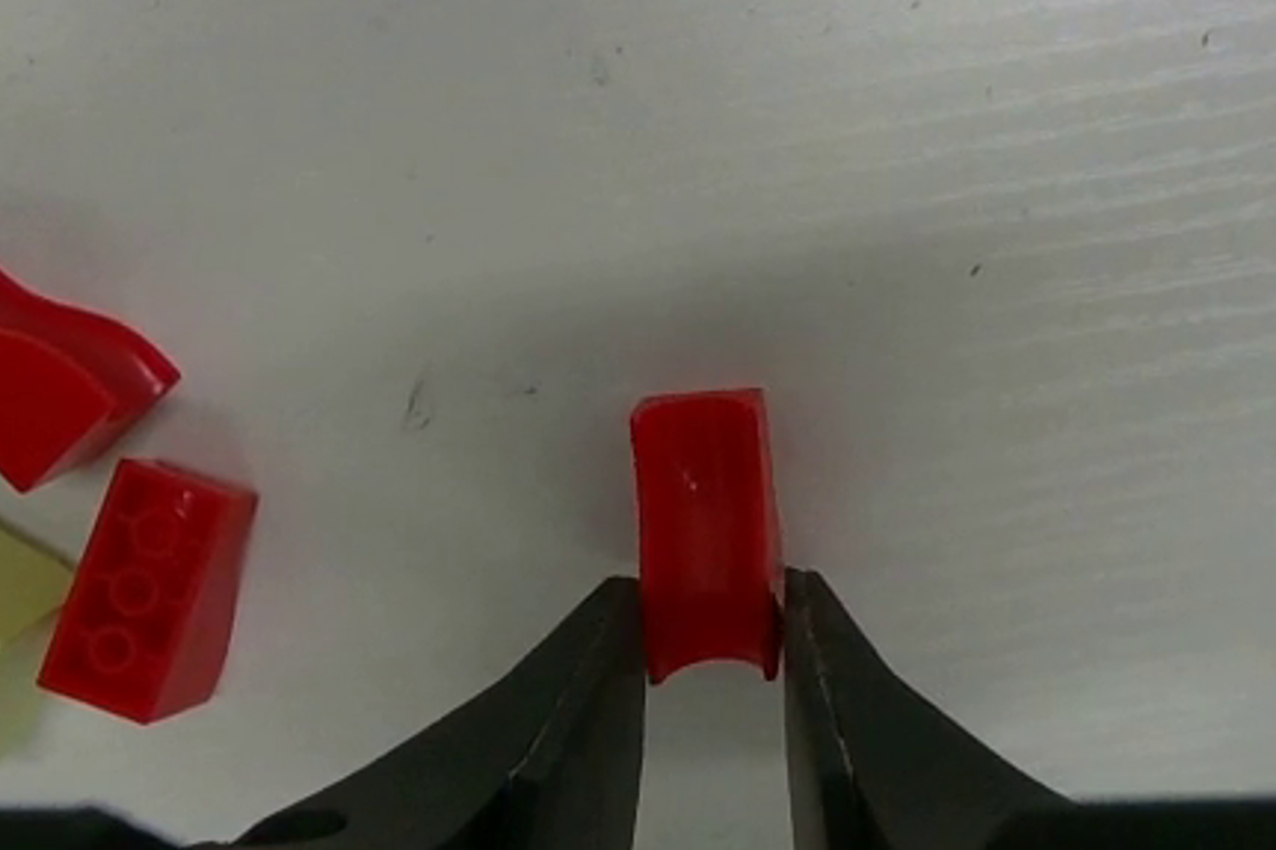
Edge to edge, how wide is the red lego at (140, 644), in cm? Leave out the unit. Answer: 2.0
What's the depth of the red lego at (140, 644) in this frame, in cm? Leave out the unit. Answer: 15.3
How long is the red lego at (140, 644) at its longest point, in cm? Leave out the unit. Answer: 3.3
